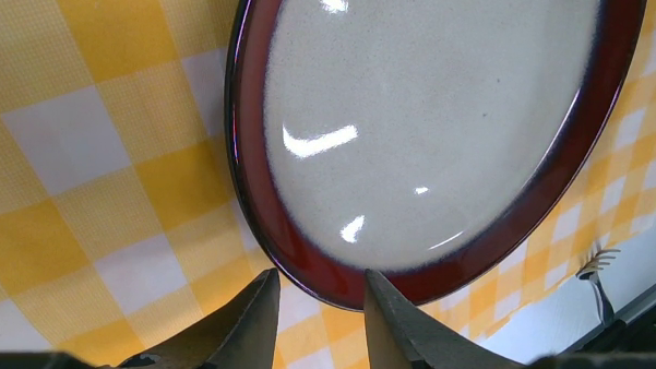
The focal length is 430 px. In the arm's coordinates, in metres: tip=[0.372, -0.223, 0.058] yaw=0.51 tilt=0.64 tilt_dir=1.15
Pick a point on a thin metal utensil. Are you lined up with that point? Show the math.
Thin metal utensil: pixel (595, 265)
Where the gripper would land if lowered straight down: (293, 251)
Error right in the picture ≈ 0.266 m
Error up in the picture ≈ -0.104 m
Picture right, in the arm's axes = (cos(yaw), sin(yaw)) = (cos(0.51), sin(0.51)) = (0.873, 0.488)
Picture up, in the arm's axes = (-sin(yaw), cos(yaw)) = (-0.488, 0.873)
Move = error right * picture right + error up * picture up = 0.266 * (0.873, 0.488) + (-0.104) * (-0.488, 0.873) = (0.283, 0.039) m
Target = tip + move = (0.372, -0.223) + (0.283, 0.039) = (0.655, -0.184) m
Length of the move = sqrt(0.283^2 + 0.039^2) = 0.286 m
Lined up (within 0.02 m)? 0.286 >= 0.02, so no
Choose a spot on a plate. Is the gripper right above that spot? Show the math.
Plate: pixel (417, 107)
Where the gripper would land if lowered straight down: (293, 251)
Error right in the picture ≈ 0.060 m
Error up in the picture ≈ 0.046 m
Picture right, in the arm's axes = (cos(yaw), sin(yaw)) = (cos(0.51), sin(0.51)) = (0.873, 0.488)
Picture up, in the arm's axes = (-sin(yaw), cos(yaw)) = (-0.488, 0.873)
Move = error right * picture right + error up * picture up = 0.060 * (0.873, 0.488) + 0.046 * (-0.488, 0.873) = (0.030, 0.069) m
Target = tip + move = (0.372, -0.223) + (0.030, 0.069) = (0.402, -0.154) m
Length of the move = sqrt(0.030^2 + 0.069^2) = 0.075 m
Lined up (within 0.02 m)? 0.075 >= 0.02, so no
